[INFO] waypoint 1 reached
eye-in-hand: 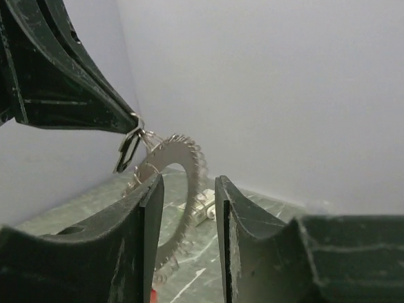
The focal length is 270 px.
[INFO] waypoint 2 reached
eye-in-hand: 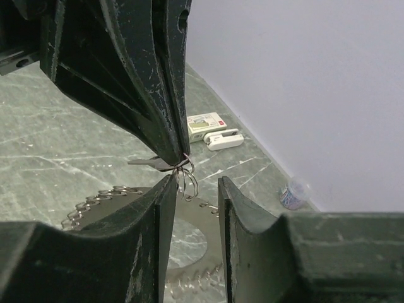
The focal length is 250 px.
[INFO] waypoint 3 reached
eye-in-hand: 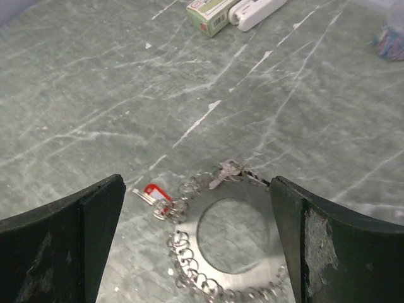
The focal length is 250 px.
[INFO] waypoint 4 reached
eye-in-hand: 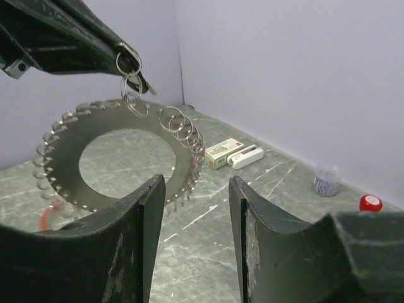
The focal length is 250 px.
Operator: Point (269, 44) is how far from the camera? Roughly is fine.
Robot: 64 centimetres
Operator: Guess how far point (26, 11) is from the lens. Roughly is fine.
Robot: 15 centimetres
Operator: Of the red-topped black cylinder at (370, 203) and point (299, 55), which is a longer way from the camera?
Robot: Point (299, 55)
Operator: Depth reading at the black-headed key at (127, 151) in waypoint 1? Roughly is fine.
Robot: 23 centimetres
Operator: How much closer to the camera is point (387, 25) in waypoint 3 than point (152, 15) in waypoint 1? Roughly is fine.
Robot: 45 centimetres
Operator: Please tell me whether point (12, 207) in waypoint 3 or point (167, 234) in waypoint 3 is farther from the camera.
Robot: Point (12, 207) in waypoint 3
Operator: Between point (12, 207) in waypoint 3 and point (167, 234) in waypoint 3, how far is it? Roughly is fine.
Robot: 24 centimetres
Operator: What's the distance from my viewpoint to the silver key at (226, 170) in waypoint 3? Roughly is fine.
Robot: 32 centimetres
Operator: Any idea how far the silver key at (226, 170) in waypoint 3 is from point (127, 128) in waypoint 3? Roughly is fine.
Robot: 17 centimetres
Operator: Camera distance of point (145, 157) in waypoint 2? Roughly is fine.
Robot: 53 centimetres
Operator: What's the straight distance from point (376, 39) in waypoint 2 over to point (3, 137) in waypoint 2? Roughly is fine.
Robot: 70 centimetres
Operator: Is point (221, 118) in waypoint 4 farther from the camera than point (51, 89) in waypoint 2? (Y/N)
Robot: Y
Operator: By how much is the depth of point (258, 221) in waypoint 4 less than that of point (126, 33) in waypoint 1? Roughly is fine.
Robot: 80 centimetres
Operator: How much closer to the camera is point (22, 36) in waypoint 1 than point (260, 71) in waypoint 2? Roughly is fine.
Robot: 48 centimetres
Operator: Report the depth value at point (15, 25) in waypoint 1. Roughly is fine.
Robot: 16 centimetres
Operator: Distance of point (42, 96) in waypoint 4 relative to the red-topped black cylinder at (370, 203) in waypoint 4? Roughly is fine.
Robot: 85 centimetres
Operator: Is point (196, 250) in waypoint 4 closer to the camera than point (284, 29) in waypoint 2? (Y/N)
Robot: Y
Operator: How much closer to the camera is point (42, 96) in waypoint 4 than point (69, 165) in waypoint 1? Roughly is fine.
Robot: 11 centimetres
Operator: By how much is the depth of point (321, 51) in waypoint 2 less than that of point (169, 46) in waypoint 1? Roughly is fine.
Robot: 26 centimetres
